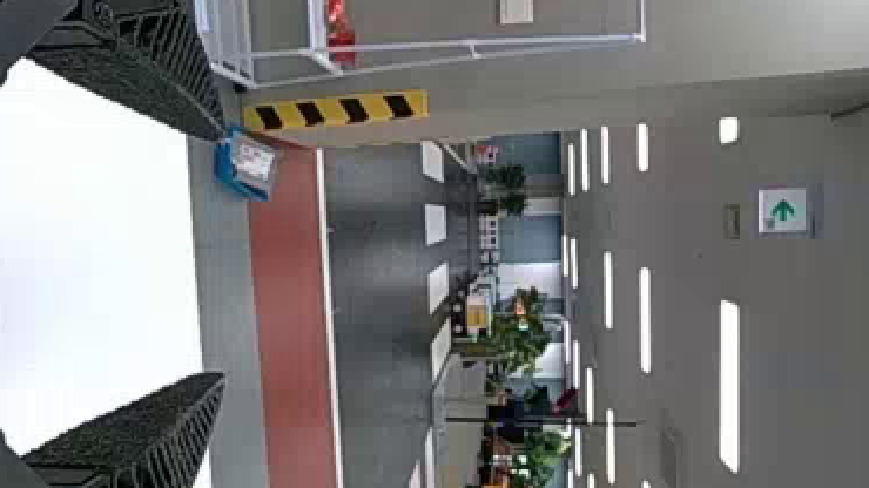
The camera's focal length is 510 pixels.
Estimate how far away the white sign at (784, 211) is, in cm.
263.3
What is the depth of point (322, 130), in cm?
242.8
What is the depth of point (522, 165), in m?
12.24
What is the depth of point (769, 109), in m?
2.27
